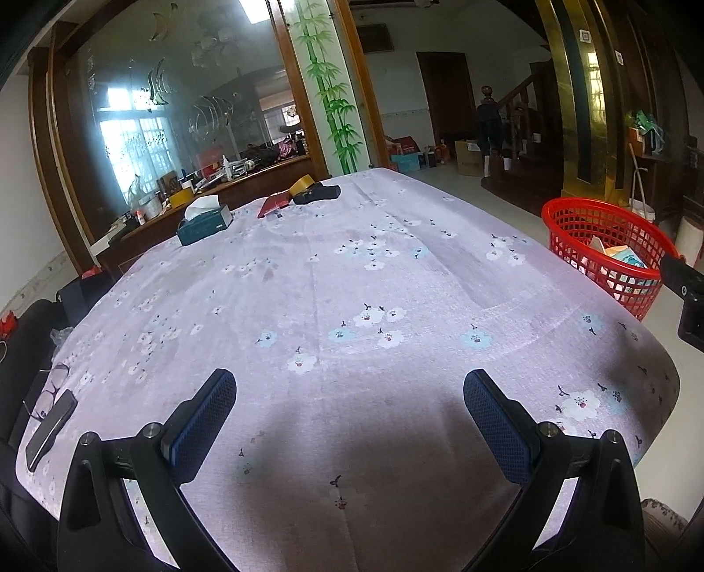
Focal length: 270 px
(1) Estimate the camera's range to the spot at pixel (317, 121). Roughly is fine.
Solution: 38 in
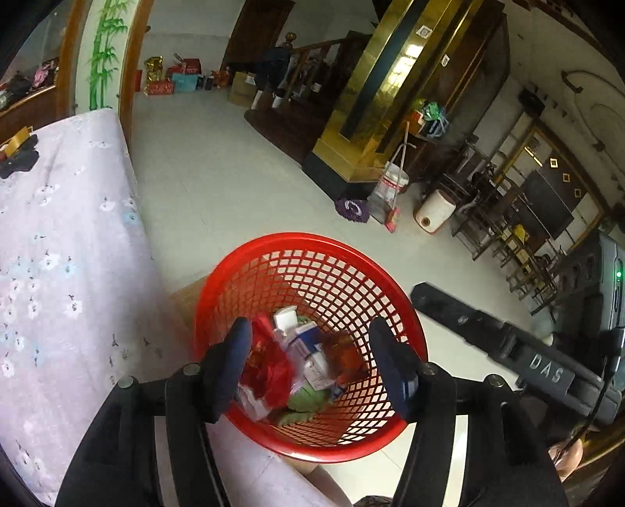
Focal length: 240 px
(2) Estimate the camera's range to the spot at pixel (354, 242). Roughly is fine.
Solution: 64 in
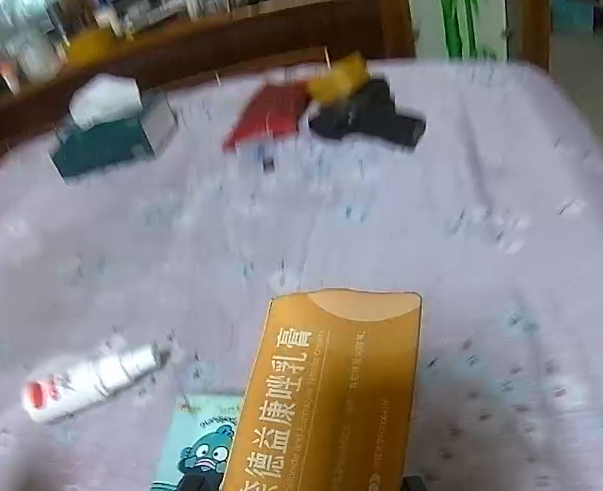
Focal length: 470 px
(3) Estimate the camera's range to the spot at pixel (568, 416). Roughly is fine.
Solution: 8 in
